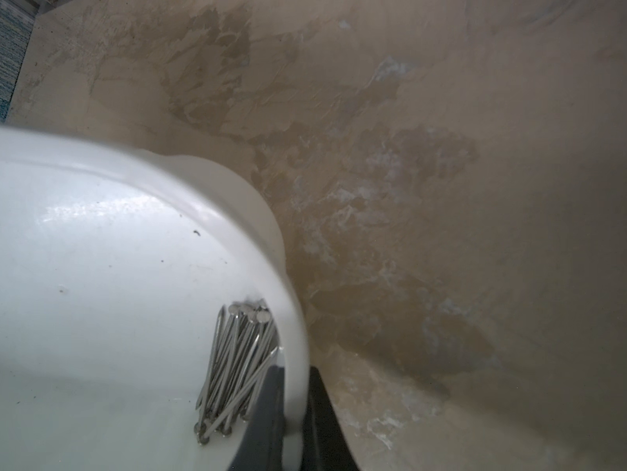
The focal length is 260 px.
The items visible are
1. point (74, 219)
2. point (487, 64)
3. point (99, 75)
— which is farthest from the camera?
point (99, 75)

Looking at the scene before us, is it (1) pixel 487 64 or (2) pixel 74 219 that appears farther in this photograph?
(1) pixel 487 64

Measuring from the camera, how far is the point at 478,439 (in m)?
0.116

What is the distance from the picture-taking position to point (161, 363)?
0.474 ft

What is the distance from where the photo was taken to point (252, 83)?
7.59 inches

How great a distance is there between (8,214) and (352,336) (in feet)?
0.573

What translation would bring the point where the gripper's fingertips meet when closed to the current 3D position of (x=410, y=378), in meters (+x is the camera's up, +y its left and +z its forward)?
(-0.013, -0.052, 0.033)

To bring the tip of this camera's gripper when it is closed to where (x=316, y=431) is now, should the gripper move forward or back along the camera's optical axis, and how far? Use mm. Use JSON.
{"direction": "back", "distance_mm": 30}

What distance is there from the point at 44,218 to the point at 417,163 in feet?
0.599

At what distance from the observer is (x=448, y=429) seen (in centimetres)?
12.0

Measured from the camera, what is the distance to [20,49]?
1.403 ft

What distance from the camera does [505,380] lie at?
11.6 centimetres

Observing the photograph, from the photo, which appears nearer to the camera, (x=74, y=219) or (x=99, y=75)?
(x=74, y=219)

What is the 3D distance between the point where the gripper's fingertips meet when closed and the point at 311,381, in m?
0.013

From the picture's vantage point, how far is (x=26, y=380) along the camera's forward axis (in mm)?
142

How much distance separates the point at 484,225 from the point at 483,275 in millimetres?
21

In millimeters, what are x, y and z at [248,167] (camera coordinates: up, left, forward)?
(45, 47, 183)

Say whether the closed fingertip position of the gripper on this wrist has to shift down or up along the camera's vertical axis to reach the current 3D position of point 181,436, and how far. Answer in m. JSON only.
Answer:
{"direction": "down", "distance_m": 0.051}

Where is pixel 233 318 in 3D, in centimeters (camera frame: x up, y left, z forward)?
(-3.9, 4.1, 13.3)

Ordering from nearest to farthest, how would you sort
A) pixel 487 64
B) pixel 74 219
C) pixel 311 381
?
1. pixel 311 381
2. pixel 74 219
3. pixel 487 64

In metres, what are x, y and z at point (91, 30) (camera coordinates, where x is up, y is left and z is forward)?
(0.243, 0.284, 0.311)

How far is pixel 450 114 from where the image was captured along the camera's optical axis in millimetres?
139

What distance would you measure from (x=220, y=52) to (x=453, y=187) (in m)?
0.203

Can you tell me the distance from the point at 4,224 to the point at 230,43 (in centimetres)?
18.7

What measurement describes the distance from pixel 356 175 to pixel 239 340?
0.349 ft

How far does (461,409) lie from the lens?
0.120m

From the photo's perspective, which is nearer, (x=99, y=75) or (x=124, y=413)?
(x=124, y=413)
